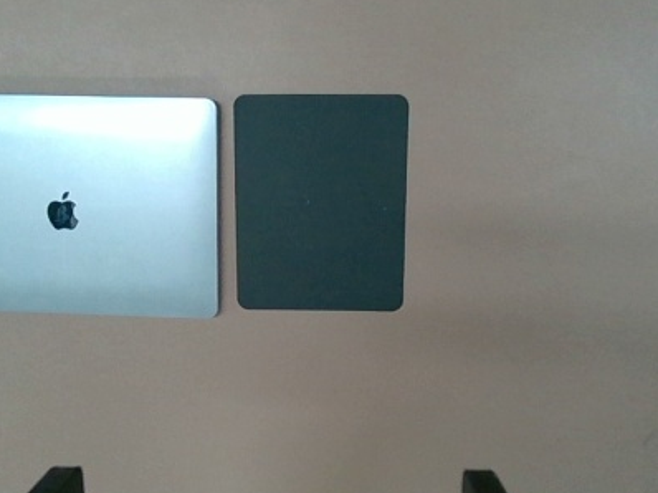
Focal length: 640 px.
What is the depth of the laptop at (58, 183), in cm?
62.5
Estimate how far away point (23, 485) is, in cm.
68.4
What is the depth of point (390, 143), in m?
0.604
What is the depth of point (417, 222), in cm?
61.8
